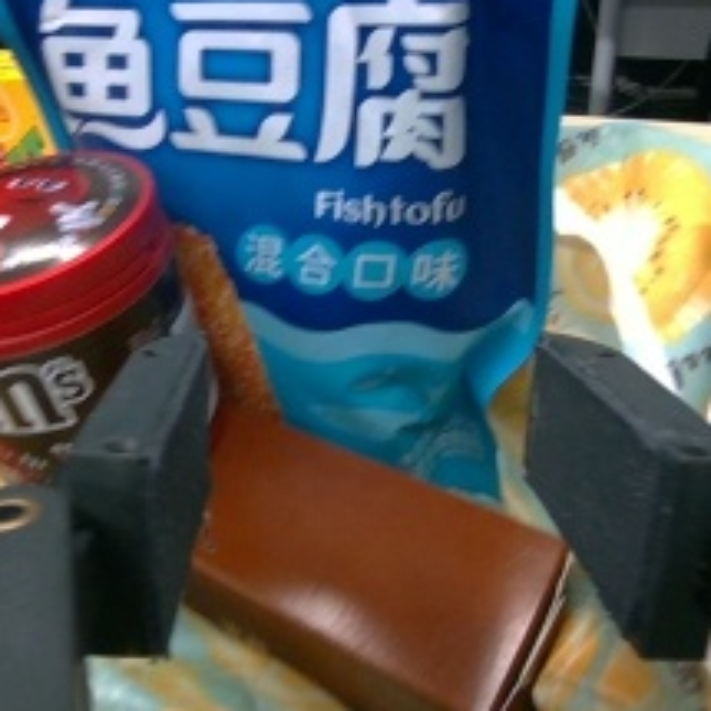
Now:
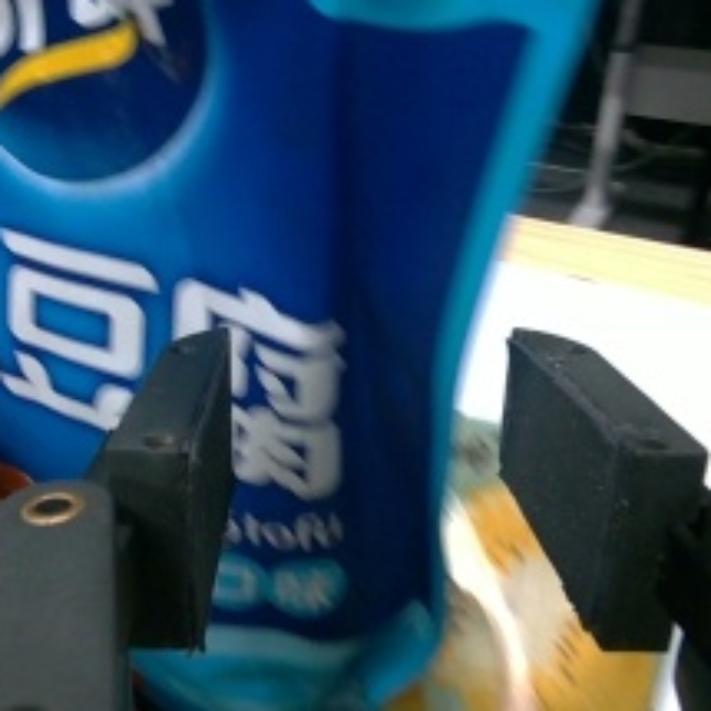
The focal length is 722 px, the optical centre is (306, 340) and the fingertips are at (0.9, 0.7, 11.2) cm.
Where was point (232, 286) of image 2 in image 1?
out of view
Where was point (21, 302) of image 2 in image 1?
[190, 61]
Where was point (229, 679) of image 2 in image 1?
[366, 388]
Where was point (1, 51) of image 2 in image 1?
out of view
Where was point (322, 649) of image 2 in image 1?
[446, 342]
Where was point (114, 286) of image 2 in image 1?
[274, 25]
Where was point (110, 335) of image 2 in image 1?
[272, 69]
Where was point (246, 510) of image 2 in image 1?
[390, 191]
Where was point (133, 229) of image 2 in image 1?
out of view
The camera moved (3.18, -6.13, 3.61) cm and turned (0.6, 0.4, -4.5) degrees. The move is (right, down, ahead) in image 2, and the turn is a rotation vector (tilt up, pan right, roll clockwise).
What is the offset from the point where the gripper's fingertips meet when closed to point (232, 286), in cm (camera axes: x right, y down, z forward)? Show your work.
Same point in image 1: out of view, so can't triangulate
Depth by eye: about 11.6 cm
Right of the camera = (x - centre x) * depth / focal length = (232 - 306) * 11.6 / 722 = -1.2 cm
Down from the camera = (y - centre y) * depth / focal length = (286 - 340) * 11.6 / 722 = -0.9 cm
From the fingertips = (right, down, depth) - fingertips = (-1.2, -0.9, 11.6) - (0.9, 0.7, 11.2) = (-2.1, -1.6, 0.4) cm
Between the fingers? maybe
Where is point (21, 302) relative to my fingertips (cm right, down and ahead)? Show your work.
Same point in image 1: (190, 61)
Lens distortion: small
Corrected for the turn = (190, 61) rotated by (-0.6, -0.4, 4.5) degrees = (207, 61)
Disparity in y = 61 - 302 = -241 px
Pixels from centre = 61 - 340 = -279 px
Depth = (focal length * move down - pixels from centre * move ahead) / disparity = (722 * (-6.13) - (-279) * 3.61) / (-241) = (-4425.86 - (-1007.19)) / (-241) = -3418.67 / (-241) = 14.2 cm
Right of the camera = (x - centre x) * depth / focal length = (21 - 306) * 14.2 / 722 = -5.6 cm
Down from the camera = (y - centre y) * depth / focal length = (302 - 340) * 14.2 / 722 = -0.7 cm
From the fingertips = (right, down, depth) - fingertips = (-5.6, -0.7, 14.2) - (0.9, 0.7, 11.2) = (-6.5, -1.4, 3.0) cm
Between the fingers? no
